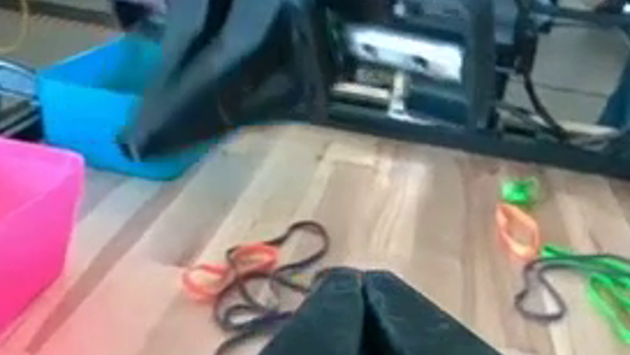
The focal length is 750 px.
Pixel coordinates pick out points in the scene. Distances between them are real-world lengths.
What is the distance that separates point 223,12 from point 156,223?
265 mm

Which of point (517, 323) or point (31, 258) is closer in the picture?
point (31, 258)

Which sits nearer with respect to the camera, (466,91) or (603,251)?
(466,91)

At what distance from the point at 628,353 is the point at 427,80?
0.868 ft

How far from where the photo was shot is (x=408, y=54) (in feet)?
0.855

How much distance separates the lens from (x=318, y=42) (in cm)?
26.9

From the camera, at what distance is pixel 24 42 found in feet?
13.172

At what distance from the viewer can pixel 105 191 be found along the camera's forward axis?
0.554 metres

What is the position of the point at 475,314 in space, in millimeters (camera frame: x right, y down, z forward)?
(98, 83, 461)

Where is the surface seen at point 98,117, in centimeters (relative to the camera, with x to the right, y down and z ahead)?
(-16.4, -4.6, 56.6)

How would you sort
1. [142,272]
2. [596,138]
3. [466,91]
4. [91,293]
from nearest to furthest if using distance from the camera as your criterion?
[466,91] < [91,293] < [142,272] < [596,138]

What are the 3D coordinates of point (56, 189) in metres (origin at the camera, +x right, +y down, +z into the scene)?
(-0.137, 0.006, 0.395)

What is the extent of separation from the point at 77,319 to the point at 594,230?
0.407 meters

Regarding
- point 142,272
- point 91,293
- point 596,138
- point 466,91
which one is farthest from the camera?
point 596,138

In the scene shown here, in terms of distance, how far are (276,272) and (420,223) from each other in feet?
0.479

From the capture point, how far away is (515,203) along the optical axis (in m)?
0.637

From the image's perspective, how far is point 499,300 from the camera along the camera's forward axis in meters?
0.481

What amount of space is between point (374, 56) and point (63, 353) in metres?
0.222

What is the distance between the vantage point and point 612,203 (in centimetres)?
67.1

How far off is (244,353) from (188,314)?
4.5cm

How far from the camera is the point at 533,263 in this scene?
0.536 metres

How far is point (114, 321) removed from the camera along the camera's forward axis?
0.404 m

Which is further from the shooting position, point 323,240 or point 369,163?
point 369,163
